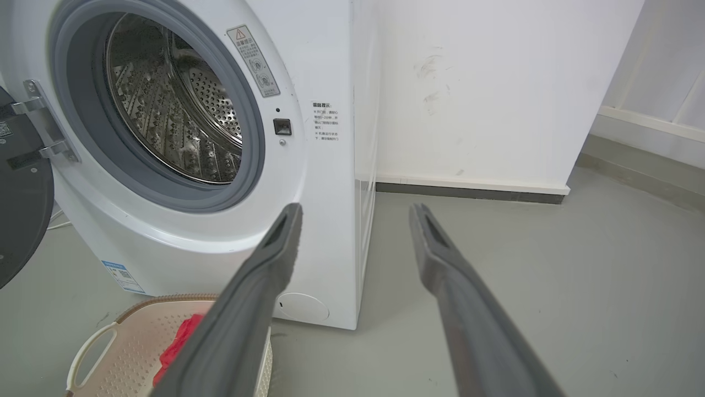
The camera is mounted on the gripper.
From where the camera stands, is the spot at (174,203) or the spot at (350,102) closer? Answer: The spot at (350,102).
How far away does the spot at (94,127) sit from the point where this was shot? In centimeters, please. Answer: ~43.9 cm.
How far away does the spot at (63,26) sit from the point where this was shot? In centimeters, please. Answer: ~33.0 cm.
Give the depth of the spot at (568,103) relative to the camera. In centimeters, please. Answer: ~80.1 cm.
